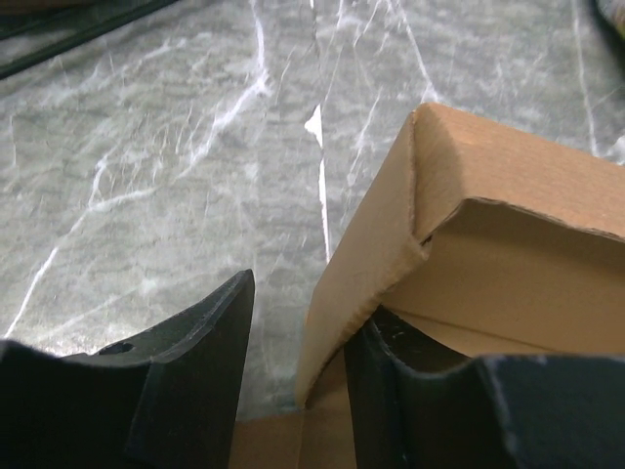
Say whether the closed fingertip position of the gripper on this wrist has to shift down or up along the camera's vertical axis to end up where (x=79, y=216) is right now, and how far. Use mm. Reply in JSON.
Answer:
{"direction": "up", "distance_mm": 27}

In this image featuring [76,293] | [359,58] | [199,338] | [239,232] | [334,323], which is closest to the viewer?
[199,338]

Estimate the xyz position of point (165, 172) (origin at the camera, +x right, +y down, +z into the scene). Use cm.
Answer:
(-7.1, -3.1, 18.6)

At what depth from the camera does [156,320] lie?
0.527 ft

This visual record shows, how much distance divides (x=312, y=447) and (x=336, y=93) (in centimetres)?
19.0

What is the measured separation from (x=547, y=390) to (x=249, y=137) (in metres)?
0.193

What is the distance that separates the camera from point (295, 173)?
20.3 cm

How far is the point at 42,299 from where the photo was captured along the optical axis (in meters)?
0.153

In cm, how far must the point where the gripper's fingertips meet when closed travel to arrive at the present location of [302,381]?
4.1

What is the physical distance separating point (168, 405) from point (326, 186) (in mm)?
153

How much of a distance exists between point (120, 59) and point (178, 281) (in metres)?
0.128

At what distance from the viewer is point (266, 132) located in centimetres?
20.8

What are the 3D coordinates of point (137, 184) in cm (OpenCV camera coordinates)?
(-8.2, -2.5, 18.0)

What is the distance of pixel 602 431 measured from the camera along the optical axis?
0.029 m

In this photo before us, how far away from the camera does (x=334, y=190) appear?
0.671 feet

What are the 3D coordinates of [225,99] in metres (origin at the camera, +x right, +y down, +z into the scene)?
(-0.047, -0.076, 0.210)

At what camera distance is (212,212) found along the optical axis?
0.603 feet

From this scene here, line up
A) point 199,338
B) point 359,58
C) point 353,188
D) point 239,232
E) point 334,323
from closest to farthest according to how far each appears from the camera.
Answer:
point 199,338 → point 334,323 → point 239,232 → point 353,188 → point 359,58

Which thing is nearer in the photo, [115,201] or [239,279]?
[239,279]

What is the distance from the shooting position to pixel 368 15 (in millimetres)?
263

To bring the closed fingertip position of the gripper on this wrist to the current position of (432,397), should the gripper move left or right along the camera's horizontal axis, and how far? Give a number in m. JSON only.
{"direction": "right", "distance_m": 0.021}

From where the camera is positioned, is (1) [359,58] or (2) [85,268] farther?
(1) [359,58]

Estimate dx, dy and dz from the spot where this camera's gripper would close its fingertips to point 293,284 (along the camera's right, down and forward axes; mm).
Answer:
(-2, 5, 31)

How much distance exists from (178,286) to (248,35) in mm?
159

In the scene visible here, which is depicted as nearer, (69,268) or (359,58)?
(69,268)

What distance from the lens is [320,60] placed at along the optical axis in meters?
0.237

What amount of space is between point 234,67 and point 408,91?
0.110 m
